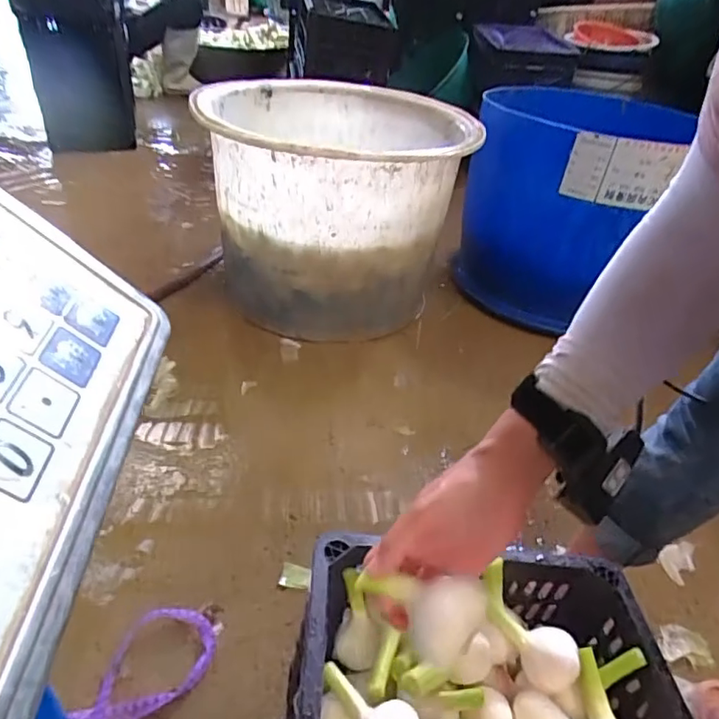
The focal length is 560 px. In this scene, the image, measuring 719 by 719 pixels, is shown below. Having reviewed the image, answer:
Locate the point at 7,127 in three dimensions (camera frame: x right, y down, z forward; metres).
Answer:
(-1.439, -0.951, 2.299)

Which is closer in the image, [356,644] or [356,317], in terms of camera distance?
[356,644]

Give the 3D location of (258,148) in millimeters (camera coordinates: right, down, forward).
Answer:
(-186, -389, 1037)

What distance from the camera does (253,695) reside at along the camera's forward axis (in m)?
0.699

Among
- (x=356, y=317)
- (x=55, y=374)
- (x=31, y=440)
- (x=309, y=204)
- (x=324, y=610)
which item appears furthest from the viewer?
(x=356, y=317)

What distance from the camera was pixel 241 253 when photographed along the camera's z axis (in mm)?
1261

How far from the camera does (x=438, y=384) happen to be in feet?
3.996

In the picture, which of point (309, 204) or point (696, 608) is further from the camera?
point (309, 204)

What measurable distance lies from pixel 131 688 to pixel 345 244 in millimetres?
818

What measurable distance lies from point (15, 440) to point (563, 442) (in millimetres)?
316

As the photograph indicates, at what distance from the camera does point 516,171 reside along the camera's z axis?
51.17 inches

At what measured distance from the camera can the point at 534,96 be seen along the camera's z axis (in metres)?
1.548

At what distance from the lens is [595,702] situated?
0.477 meters

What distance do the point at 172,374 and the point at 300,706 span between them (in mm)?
875

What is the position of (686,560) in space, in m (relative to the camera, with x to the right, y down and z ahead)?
(0.528, 0.324, 0.907)

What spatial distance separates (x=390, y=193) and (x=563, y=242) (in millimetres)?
459

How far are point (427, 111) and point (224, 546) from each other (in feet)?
3.807

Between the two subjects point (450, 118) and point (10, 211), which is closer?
point (10, 211)

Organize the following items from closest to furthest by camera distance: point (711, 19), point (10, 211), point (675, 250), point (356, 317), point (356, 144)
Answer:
point (10, 211), point (675, 250), point (356, 317), point (356, 144), point (711, 19)

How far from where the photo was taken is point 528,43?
6.493 ft

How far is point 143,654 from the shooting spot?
0.719m

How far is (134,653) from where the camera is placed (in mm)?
717

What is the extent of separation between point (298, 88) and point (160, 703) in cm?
136.8
